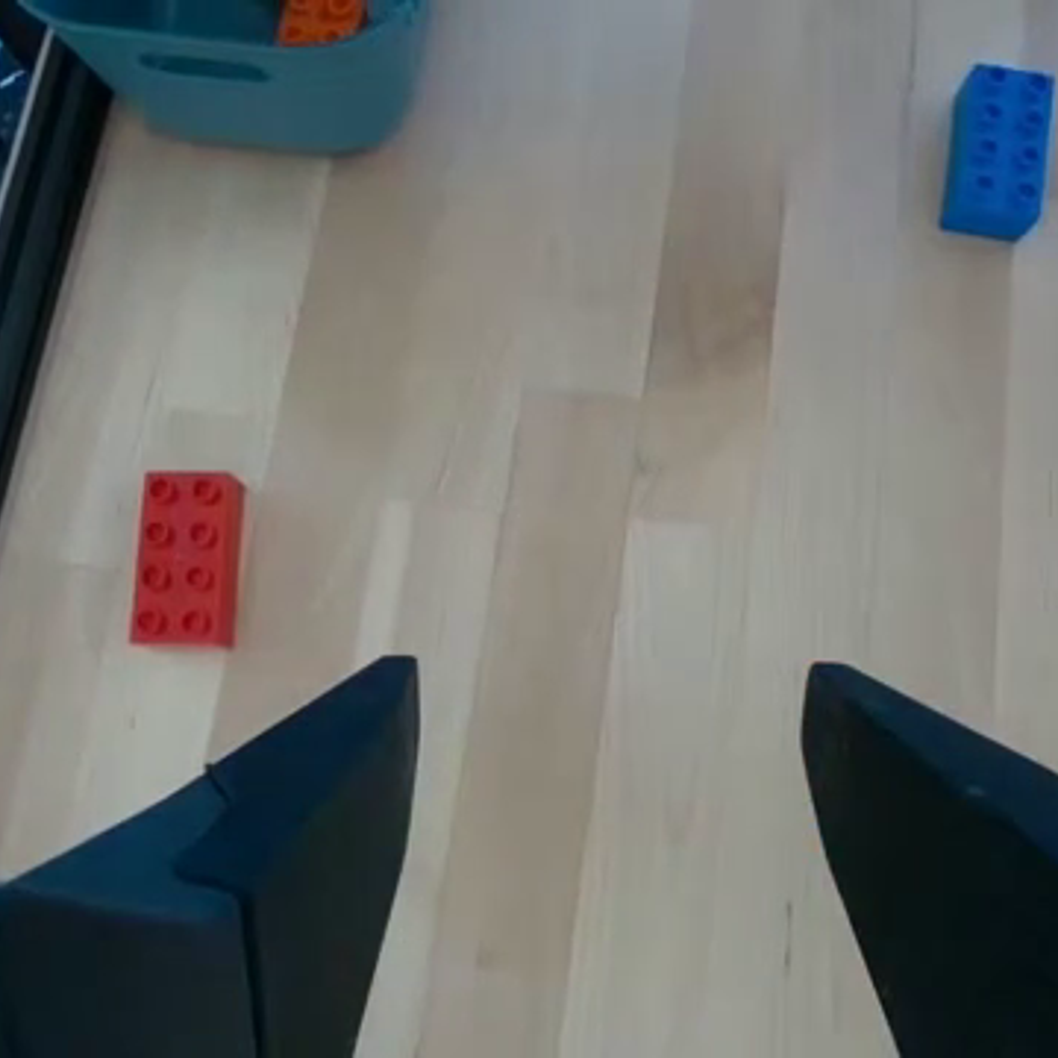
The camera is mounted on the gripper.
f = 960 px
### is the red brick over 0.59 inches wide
yes

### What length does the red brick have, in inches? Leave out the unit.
2.5

